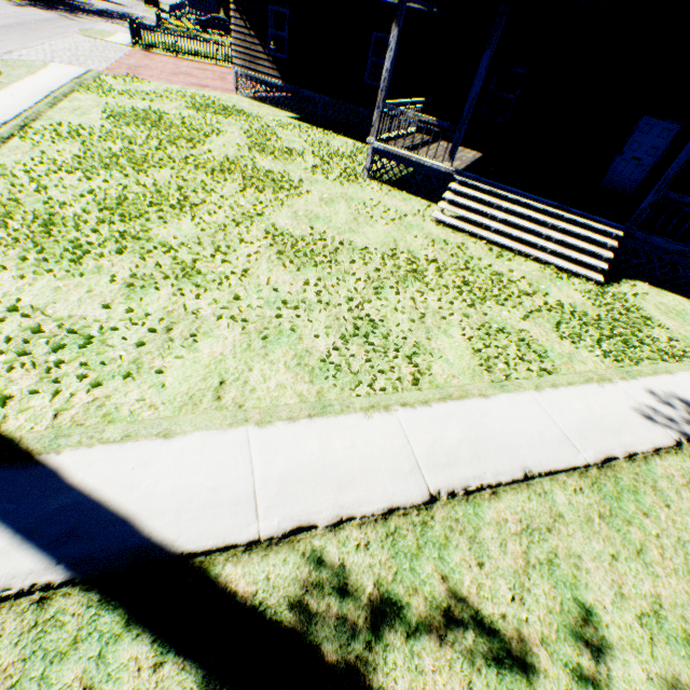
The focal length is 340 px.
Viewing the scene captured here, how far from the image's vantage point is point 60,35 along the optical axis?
67.3 feet

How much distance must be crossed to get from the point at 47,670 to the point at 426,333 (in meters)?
5.37

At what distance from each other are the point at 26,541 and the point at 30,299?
3454 mm

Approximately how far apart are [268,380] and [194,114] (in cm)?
1363

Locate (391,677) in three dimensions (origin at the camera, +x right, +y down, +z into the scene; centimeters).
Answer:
(34, 243, 252)

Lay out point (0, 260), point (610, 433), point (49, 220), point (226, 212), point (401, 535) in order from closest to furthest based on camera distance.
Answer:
1. point (401, 535)
2. point (610, 433)
3. point (0, 260)
4. point (49, 220)
5. point (226, 212)

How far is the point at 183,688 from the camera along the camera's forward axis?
7.52 feet

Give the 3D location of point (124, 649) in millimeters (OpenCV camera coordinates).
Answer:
(-1515, 2093, 2371)

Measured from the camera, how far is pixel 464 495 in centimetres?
368

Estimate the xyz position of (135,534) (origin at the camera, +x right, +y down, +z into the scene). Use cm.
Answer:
(-175, 158, 288)

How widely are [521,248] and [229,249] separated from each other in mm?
7181

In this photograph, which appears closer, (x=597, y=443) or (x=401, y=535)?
(x=401, y=535)

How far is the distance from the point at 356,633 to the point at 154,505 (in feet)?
6.53

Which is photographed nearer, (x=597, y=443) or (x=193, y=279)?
(x=597, y=443)

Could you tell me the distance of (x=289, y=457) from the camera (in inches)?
143

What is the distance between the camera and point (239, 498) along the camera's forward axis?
3.23 meters

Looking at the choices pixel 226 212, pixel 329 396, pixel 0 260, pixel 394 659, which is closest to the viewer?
pixel 394 659

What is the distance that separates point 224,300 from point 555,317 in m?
6.37

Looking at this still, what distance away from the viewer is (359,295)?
6.25 meters

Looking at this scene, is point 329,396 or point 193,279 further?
point 193,279

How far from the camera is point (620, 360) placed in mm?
6156

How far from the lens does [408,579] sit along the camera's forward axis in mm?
2998

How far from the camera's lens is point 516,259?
8789 millimetres
